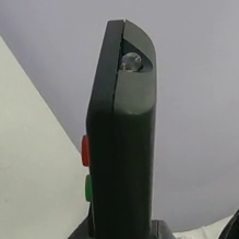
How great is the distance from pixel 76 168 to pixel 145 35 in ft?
2.17

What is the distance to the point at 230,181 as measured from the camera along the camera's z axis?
2.660 feet

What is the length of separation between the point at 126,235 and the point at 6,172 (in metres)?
0.50

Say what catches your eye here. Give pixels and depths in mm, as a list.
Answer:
- long black remote control (120, 149): 86 mm

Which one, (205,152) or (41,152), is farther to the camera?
(205,152)

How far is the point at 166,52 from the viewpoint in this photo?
760 mm

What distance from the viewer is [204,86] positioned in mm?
766

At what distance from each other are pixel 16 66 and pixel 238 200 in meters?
0.48

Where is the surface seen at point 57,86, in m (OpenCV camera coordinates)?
(-0.113, -0.058, 0.811)

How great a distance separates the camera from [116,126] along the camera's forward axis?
8.3 cm

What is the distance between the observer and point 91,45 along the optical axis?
77.9 centimetres

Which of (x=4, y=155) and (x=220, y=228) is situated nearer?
(x=220, y=228)

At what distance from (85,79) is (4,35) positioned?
0.530ft

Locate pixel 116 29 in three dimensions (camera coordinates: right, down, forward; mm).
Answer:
(-1, -23, 114)

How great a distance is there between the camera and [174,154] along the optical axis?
2.664 ft

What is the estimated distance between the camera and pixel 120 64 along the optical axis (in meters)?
0.10

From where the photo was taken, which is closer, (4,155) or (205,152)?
(4,155)

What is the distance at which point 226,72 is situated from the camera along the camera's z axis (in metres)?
0.75
